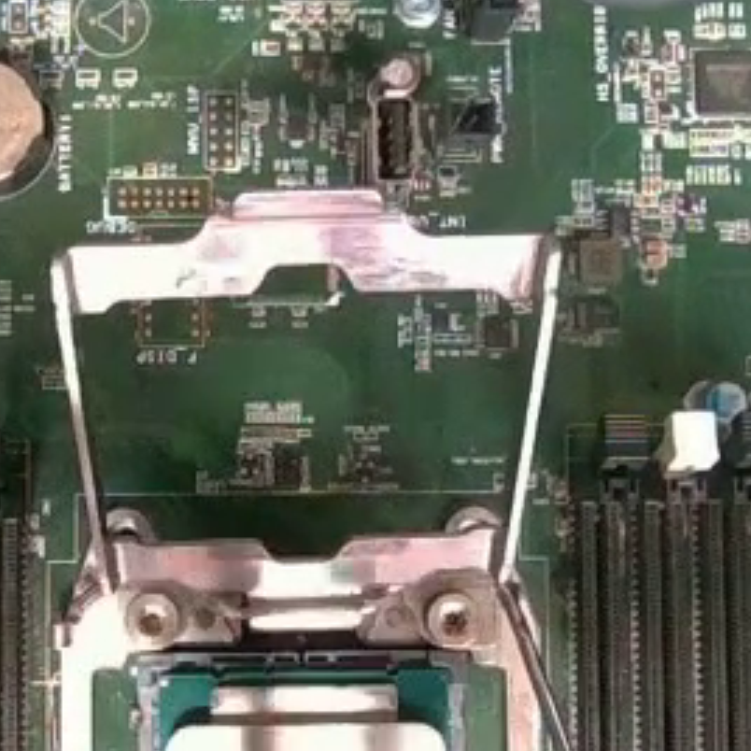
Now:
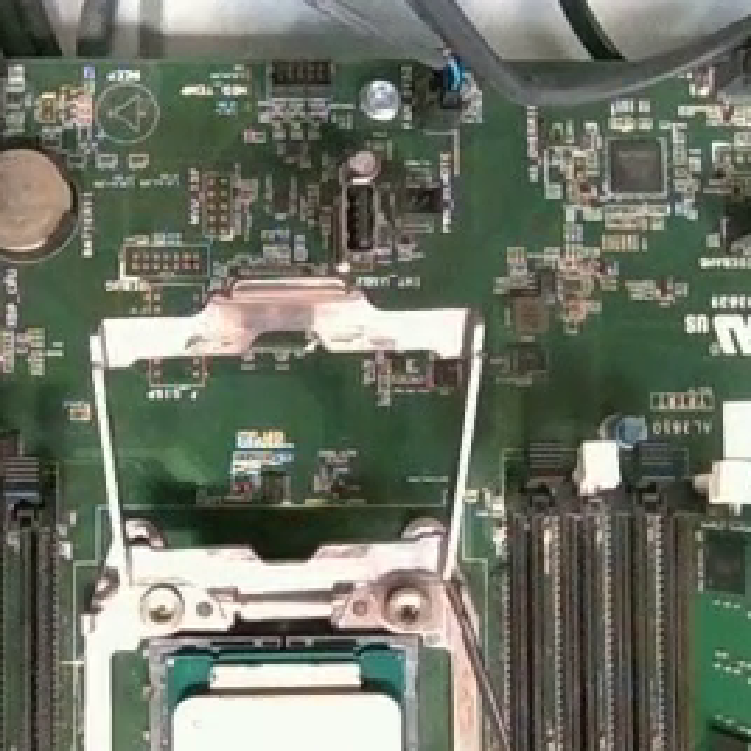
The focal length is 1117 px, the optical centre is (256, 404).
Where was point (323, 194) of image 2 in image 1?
[349, 117]
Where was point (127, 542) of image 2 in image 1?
[109, 534]
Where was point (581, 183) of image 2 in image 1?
[660, 103]
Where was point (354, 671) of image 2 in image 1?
[388, 694]
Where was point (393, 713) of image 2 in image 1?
[436, 745]
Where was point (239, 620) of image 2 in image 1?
[247, 632]
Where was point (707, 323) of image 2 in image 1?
out of view
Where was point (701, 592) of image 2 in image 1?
out of view
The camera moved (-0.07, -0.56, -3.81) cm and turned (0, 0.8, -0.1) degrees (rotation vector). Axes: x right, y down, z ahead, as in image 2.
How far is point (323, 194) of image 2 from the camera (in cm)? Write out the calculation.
In image 1: (349, 117)
Lens distortion: small
Corrected for the turn = (349, 117) rotated by (0, -0.8, 0.1) degrees = (334, 117)
Shift in y = 117 - 194 = -77 px
Pixels from centre = 117 - 404 = -287 px
Depth = (focal length * move down - pixels from centre * move ahead) / shift = (1117 * (-0.56) - (-287) * (-3.81)) / (-77) = (-625.52 - 1093.47) / (-77) = -1718.99 / (-77) = 22.3 cm
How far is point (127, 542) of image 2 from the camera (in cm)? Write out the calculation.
In image 1: (109, 534)
Lens distortion: small
Corrected for the turn = (109, 534) rotated by (0, -0.8, 0.1) degrees = (93, 534)
Shift in x = 93 - 127 = -34 px
Pixels from centre = 93 - 256 = -163 px
Depth = (focal length * move right - pixels from centre * move ahead) / shift = (1117 * (-0.07) - (-163) * (-3.81)) / (-34) = (-78.19 - 621.03) / (-34) = -699.22 / (-34) = 20.6 cm
